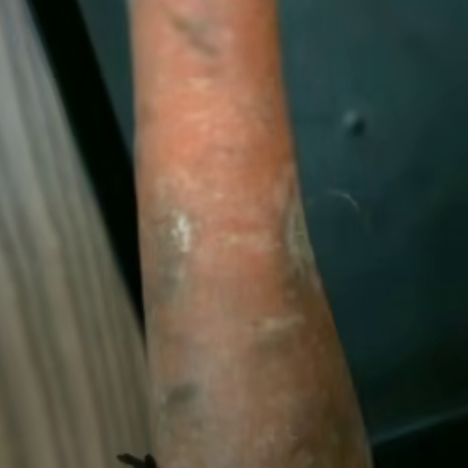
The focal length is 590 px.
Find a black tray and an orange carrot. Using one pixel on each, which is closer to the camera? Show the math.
Black tray: at (456, 198), depth: about 22.9 cm
Orange carrot: at (236, 234), depth: about 9.2 cm
Comparison: 9.2 < 22.9
Closer to the camera: orange carrot
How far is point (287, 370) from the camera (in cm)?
8.8
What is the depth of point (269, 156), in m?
0.10
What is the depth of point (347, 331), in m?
0.23
